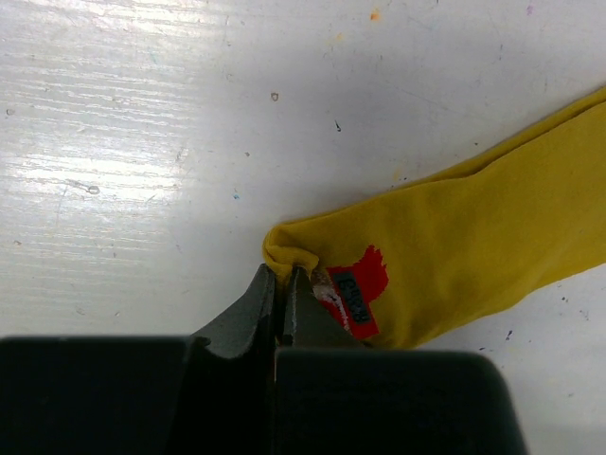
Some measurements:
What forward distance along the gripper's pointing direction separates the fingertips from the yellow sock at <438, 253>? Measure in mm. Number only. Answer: 15
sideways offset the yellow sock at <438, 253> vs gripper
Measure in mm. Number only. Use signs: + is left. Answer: -66
